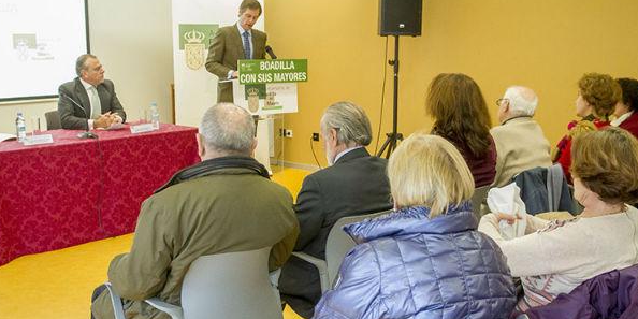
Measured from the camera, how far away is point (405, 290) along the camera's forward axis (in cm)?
143

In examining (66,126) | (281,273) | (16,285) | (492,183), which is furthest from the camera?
(66,126)

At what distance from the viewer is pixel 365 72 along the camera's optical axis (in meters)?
6.66

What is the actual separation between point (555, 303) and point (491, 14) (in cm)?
442

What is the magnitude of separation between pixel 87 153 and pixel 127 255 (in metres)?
2.42

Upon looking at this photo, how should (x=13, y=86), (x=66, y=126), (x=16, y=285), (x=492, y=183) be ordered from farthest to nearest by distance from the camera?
(x=13, y=86) > (x=66, y=126) > (x=16, y=285) > (x=492, y=183)

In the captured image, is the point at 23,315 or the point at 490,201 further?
the point at 23,315

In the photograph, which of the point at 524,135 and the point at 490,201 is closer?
the point at 490,201

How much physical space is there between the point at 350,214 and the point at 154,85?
5320mm

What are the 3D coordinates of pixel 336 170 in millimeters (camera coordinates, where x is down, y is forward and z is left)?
(40, 2472, -67)

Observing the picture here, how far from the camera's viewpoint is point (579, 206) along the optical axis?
2.93m

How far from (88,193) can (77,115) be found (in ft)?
2.57

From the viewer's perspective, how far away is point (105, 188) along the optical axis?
4543mm

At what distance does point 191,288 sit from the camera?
2.04 meters

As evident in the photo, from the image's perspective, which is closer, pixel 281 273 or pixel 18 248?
pixel 281 273

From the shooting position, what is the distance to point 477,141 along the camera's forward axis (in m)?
3.07

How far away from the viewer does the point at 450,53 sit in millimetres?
5998

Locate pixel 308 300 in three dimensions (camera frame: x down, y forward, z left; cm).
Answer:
(55, 260, 4)

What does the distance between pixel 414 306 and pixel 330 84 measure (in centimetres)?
570

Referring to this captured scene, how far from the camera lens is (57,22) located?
244 inches

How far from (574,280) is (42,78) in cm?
557

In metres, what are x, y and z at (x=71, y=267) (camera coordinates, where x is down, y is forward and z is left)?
(0.68, 4.13, 1.54)

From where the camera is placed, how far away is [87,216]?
14.7 feet
